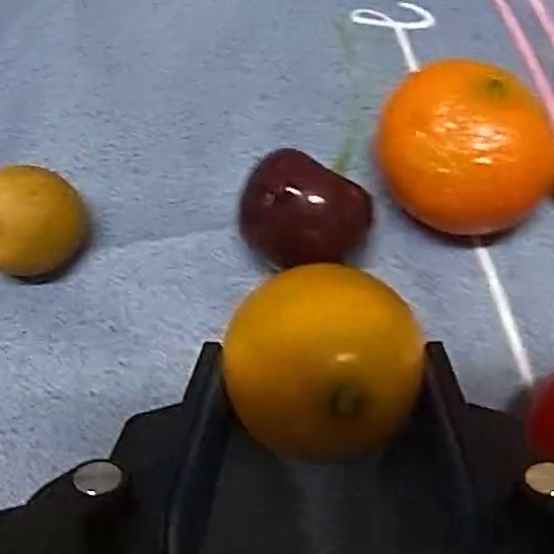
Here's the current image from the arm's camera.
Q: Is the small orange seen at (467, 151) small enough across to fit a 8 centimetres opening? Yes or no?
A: Yes
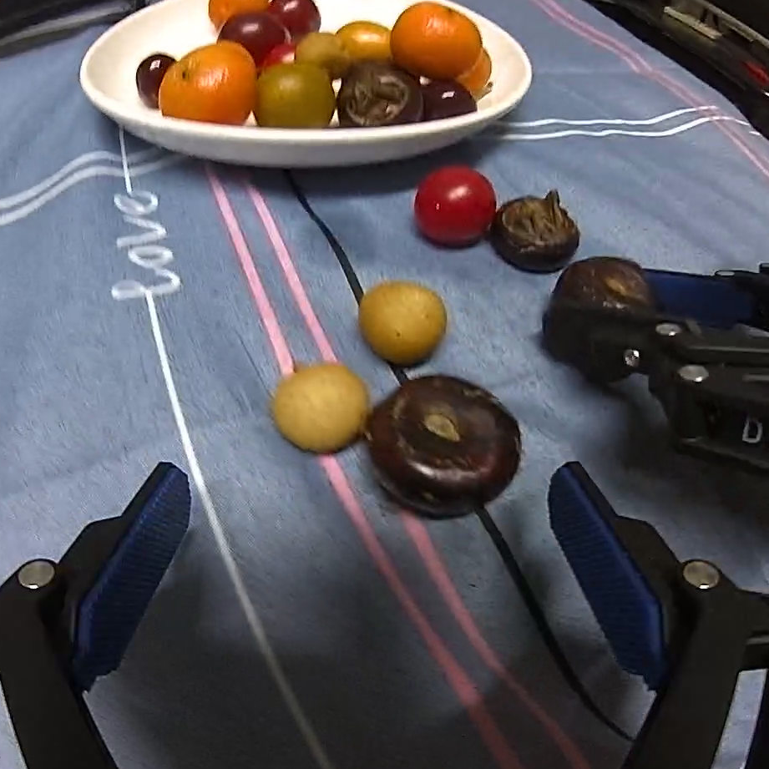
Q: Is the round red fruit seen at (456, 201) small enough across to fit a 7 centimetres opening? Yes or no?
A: Yes
